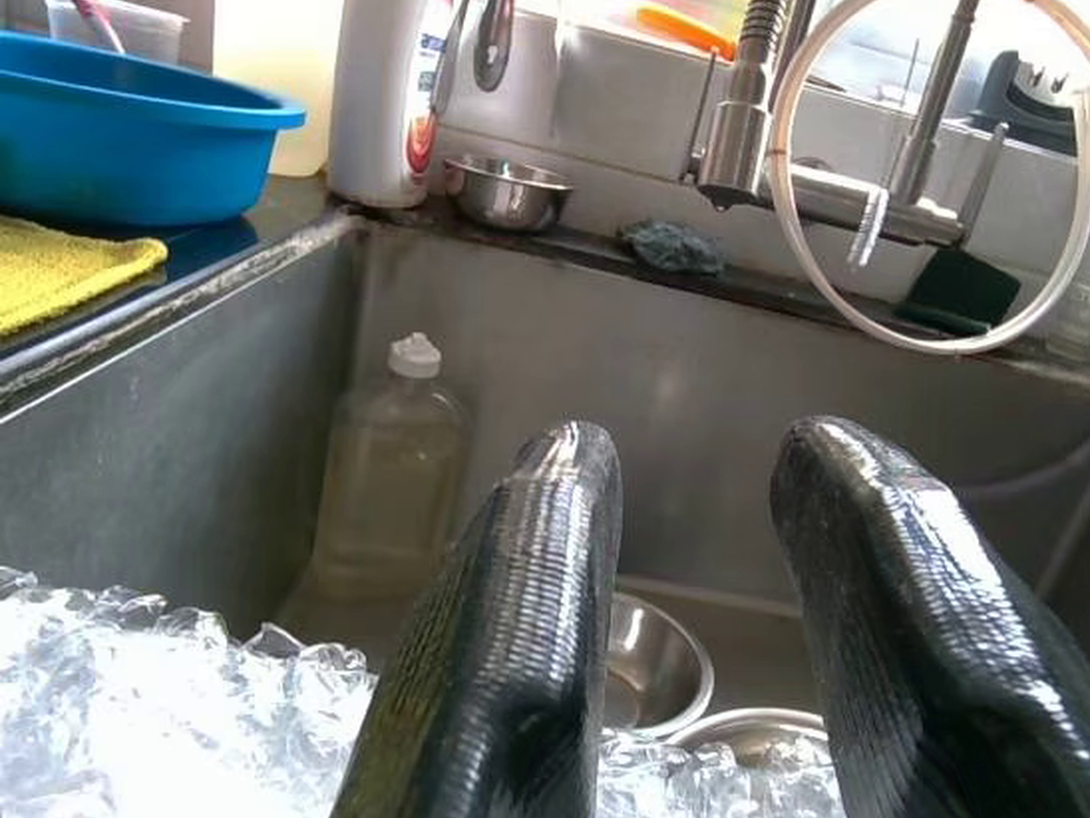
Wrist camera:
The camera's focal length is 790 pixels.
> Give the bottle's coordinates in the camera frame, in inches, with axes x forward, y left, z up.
(18.5, 5.7, -1.1)
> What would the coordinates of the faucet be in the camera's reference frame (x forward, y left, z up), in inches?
(11.5, -1.2, 3.2)
